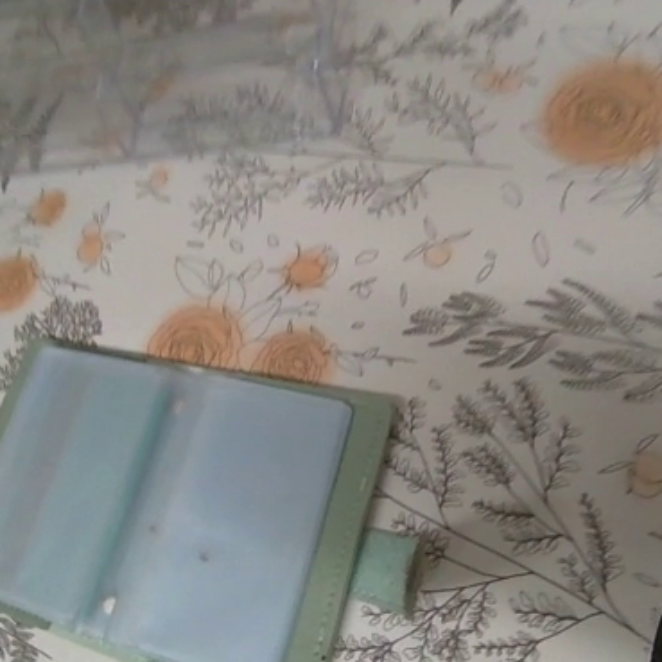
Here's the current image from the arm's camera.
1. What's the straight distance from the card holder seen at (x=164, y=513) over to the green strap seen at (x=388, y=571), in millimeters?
It comes to 79 millimetres.
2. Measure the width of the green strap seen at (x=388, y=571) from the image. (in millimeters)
Maybe 19 millimetres.
